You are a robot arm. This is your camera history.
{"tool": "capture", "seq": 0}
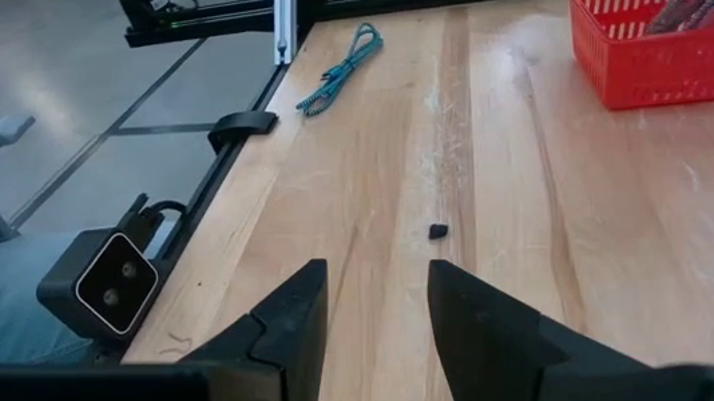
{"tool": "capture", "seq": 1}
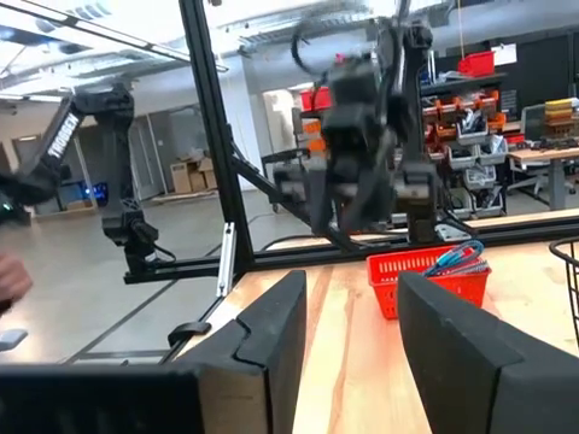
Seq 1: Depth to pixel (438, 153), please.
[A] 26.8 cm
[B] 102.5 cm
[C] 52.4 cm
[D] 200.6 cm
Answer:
D
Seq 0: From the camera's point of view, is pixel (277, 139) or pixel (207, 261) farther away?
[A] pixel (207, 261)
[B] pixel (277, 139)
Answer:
B
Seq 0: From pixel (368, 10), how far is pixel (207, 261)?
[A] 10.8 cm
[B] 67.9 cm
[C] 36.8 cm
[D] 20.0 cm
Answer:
C
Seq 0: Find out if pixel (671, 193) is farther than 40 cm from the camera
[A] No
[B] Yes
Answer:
A
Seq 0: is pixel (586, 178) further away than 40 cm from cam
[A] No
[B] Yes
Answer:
A
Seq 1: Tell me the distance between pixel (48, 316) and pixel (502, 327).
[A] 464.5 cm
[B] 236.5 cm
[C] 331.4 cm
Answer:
C
